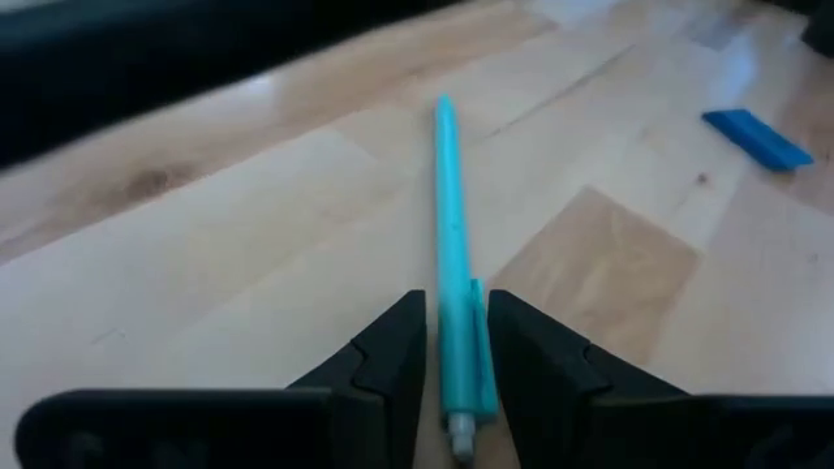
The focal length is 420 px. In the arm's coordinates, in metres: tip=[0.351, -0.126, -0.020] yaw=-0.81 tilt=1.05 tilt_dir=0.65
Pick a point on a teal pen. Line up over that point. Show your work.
Teal pen: pixel (451, 261)
Spot straight below the gripper: (458, 312)
Error right in the picture ≈ -0.003 m
Error up in the picture ≈ 0.010 m
Picture right, in the arm's axes = (cos(yaw), sin(yaw)) = (cos(-0.81), sin(-0.81)) = (0.689, -0.724)
Picture up, in the arm's axes = (-sin(yaw), cos(yaw)) = (0.724, 0.689)
Move = error right × picture right + error up × picture up = -0.003 × (0.689, -0.724) + 0.010 × (0.724, 0.689) = (0.005, 0.009) m
Target = tip + move = (0.351, -0.126) + (0.005, 0.009) = (0.356, -0.117) m
Length of the move = √(0.005² + 0.009²) = 0.010 m
Lined up already (within 0.02 m)? 0.010 < 0.02, so yes
